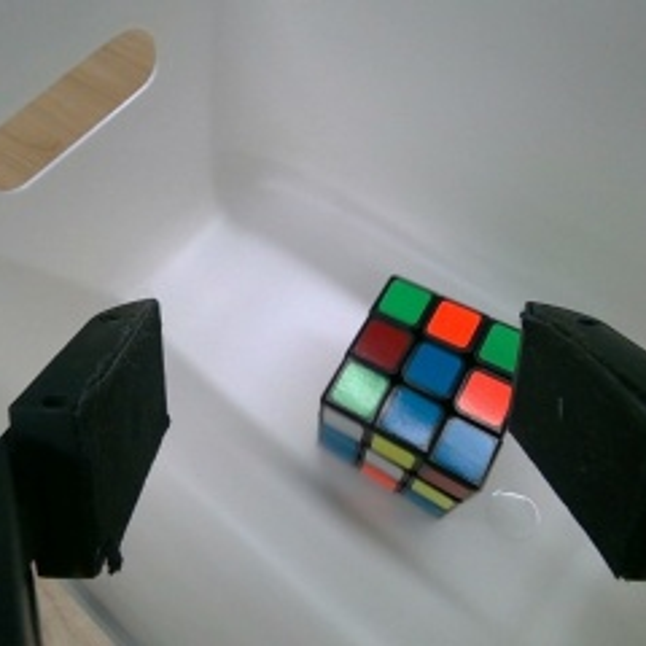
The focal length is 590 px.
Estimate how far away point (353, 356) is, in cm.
19.6
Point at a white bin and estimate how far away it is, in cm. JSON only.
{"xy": [588, 154], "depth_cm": 18.7}
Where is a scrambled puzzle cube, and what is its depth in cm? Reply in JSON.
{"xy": [418, 394], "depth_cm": 18.7}
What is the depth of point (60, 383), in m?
0.075
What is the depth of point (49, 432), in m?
0.069
